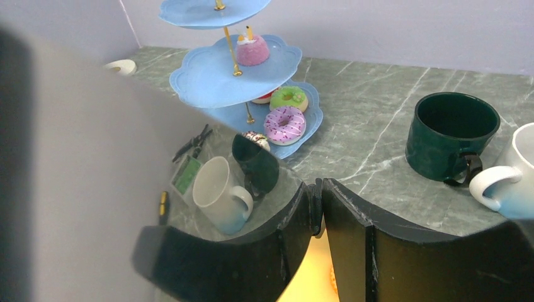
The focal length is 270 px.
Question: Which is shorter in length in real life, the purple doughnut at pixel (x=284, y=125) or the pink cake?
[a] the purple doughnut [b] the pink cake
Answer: [b]

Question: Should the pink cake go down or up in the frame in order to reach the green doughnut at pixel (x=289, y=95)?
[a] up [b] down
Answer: [b]

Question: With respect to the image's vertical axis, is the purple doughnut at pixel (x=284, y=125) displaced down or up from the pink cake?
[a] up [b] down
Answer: [b]

